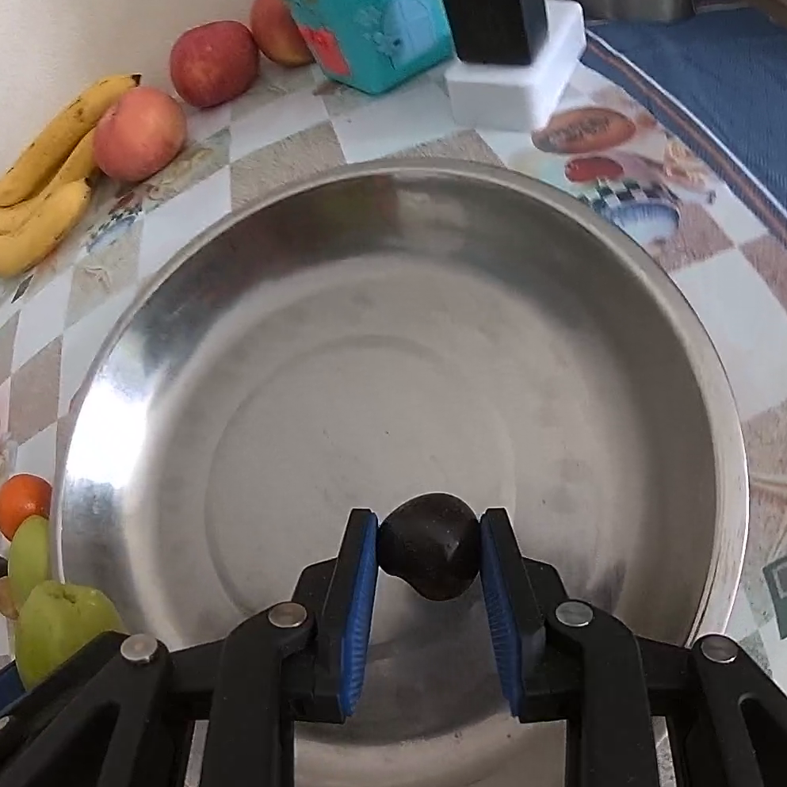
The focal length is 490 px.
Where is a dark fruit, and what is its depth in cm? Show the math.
Position in the image: (431, 556)
Endpoints: (407, 582), (462, 501)
Size in pixels = sqrt((462 - 407)^2 + (582 - 501)^2) = 98 px
Physical size: about 2.4 cm
Depth = focal length * physical size / size in pixels = 490 * 2.4 / 98 = 12.0 cm
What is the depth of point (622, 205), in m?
0.17
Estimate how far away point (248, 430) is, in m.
0.17
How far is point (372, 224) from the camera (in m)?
0.18
